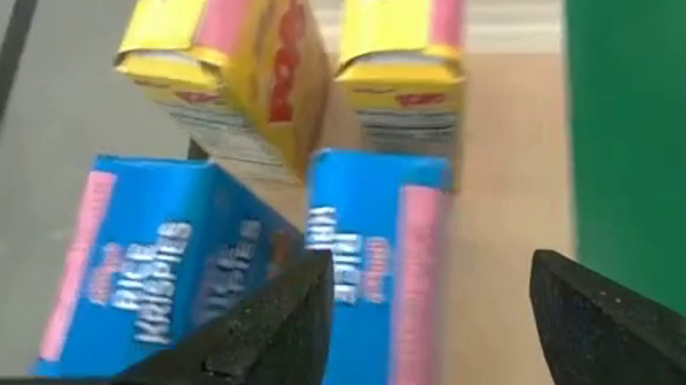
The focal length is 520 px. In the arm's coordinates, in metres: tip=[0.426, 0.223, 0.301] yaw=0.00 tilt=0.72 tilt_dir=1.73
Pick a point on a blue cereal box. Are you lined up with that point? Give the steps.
Blue cereal box: pixel (376, 216)
Going straight down, the gripper lands at: (441, 293)
Offset right in the picture ≈ -0.016 m
Offset up in the picture ≈ 0.020 m
Picture right, in the arm's axes = (cos(yaw), sin(yaw)) = (cos(0.00), sin(0.00)) = (1.000, 0.000)
Picture up, in the arm's axes = (-sin(yaw), cos(yaw)) = (0.000, 1.000)
Move = offset right × picture right + offset up × picture up = -0.016 × (1.000, 0.000) + 0.020 × (0.000, 1.000) = (-0.016, 0.020) m
New position = tip + move = (0.426, 0.223) + (-0.016, 0.020) = (0.410, 0.243) m
Distance to move = √((-0.016)² + 0.020²) = 0.026 m
Lined up (within 0.02 m)? 0.026 ≥ 0.02, so no
